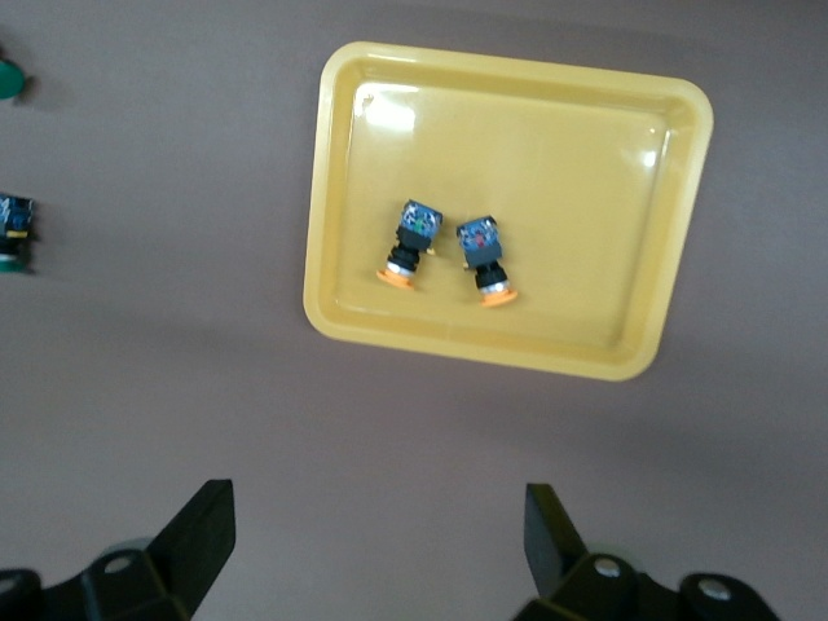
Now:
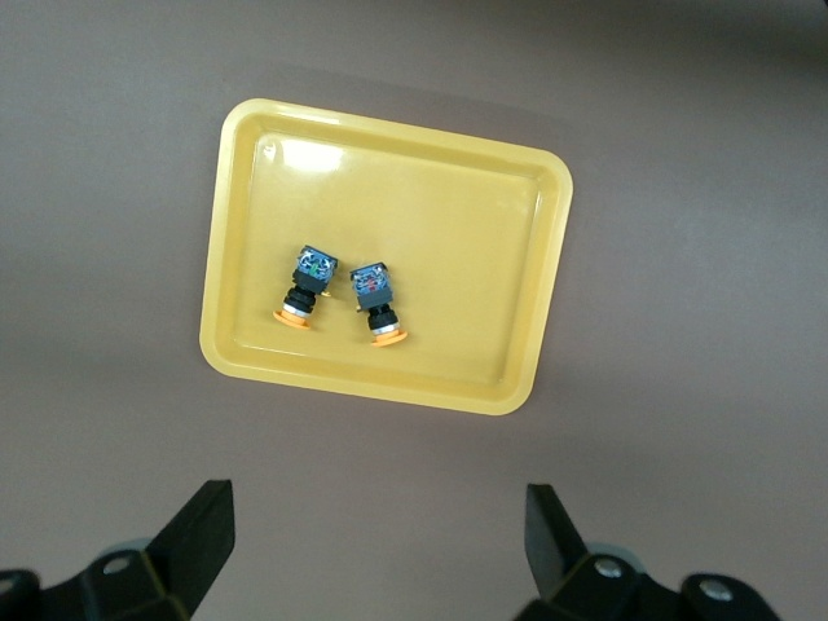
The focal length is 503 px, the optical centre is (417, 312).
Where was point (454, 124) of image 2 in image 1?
[571, 57]
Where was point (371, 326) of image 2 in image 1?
[479, 285]
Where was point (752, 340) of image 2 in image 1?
out of view
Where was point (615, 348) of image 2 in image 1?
[754, 307]
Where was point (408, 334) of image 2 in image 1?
[518, 293]
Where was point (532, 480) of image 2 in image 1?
[651, 451]
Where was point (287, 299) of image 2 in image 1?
[391, 258]
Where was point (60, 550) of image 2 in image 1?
[182, 501]
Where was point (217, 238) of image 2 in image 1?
[319, 196]
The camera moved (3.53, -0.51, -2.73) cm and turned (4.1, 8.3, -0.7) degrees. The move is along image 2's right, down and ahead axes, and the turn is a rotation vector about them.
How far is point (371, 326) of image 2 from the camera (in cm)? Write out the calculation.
Same point in image 1: (479, 285)
Lens distortion: small
Corrected for the turn = (479, 285) rotated by (-4.1, -8.3, 0.7) degrees = (406, 321)
Disparity in x = 406 - 371 = 35 px
Pixels from centre = 406 - 417 = -11 px
Depth = (focal length · move right - pixels from centre · move ahead) / disparity = (503 · 3.53 - (-11) · (-2.73)) / 35 = (1775.59 - 30.03) / 35 = 1745.56 / 35 = 49.9 cm
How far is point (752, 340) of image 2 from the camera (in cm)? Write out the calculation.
Same point in image 1: out of view, so can't triangulate
Estimated depth ≈ 53.9 cm
